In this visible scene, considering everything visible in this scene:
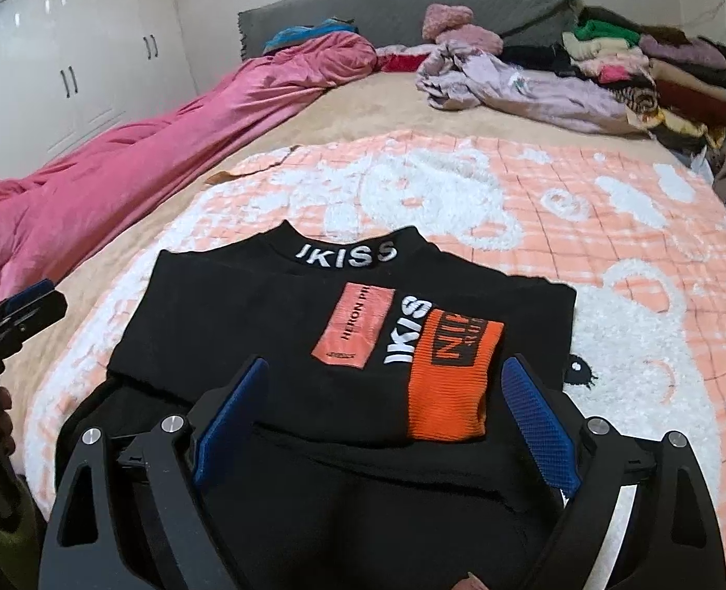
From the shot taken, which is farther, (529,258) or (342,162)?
(342,162)

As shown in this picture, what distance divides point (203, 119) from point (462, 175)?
65.1 centimetres

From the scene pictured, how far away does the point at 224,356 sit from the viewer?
0.734 ft

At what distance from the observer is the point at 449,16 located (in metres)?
1.08

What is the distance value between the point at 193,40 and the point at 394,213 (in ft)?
9.48

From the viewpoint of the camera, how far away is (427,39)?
1256mm

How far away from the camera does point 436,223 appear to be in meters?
0.33

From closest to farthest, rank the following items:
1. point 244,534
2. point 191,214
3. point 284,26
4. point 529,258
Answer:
point 244,534 < point 529,258 < point 191,214 < point 284,26

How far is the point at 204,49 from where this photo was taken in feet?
6.02

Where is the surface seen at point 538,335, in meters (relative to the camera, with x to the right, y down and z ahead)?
(0.120, 0.030, 0.196)

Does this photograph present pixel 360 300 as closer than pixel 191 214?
Yes

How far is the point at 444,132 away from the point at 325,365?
52.8cm

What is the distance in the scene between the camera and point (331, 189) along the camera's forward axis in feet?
1.40

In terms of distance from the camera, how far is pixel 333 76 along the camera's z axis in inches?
43.28

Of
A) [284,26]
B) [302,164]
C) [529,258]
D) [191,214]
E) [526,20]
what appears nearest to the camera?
[529,258]

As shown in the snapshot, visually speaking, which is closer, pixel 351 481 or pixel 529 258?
pixel 351 481

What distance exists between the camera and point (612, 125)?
0.47 metres

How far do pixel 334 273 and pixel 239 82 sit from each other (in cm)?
83.5

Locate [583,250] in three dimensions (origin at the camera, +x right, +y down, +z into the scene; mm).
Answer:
(223, -43, 267)

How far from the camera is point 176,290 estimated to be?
0.28 metres

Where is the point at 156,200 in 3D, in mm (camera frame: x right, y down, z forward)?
(-454, -195, 571)

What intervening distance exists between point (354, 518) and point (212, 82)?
9.865 ft

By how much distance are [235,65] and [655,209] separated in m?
2.77
